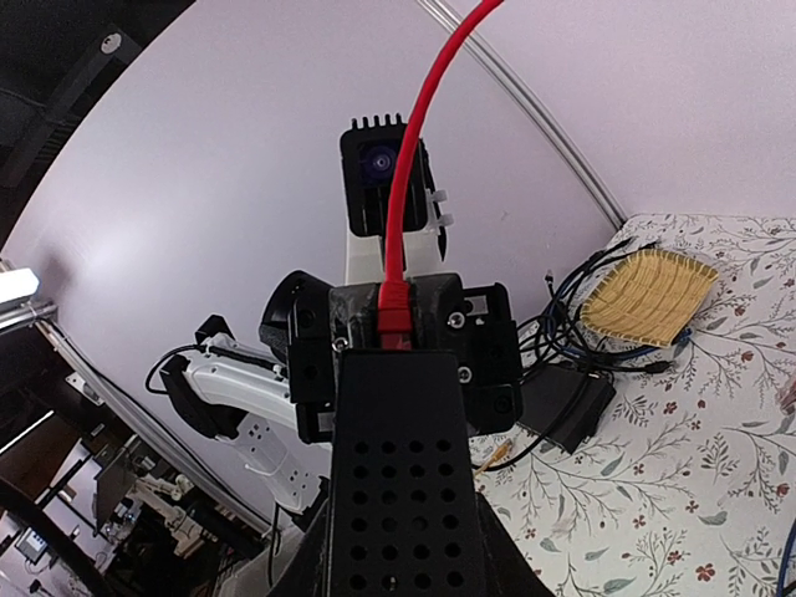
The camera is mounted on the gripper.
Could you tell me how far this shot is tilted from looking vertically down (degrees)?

77°

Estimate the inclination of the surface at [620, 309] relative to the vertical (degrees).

76°

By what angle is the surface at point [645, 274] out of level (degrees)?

17°

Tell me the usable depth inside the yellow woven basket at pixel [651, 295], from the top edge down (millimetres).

23 millimetres

